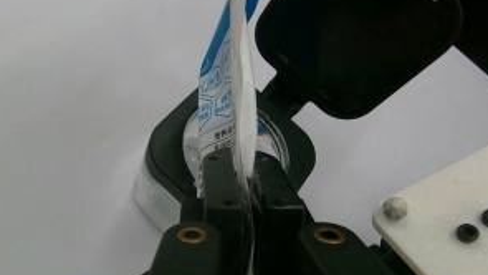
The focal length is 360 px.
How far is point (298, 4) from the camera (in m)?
0.169
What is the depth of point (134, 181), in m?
0.245
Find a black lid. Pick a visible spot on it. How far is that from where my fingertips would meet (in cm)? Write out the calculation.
Where the fingertips would meet: at (234, 180), depth: about 11.2 cm
Black lid: at (354, 30), depth: about 16.2 cm
Ahead = object depth - fingertip depth = 16.2 - 11.2 = 5.0 cm
Right of the fingertips: about 5.9 cm
Down from the fingertips: about -6.7 cm
Total distance = sqrt(ahead^2 + right^2 + down^2) = sqrt(5.0^2 + 5.9^2 + (-6.7)^2) = 10.2 cm
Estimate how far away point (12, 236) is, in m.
0.213
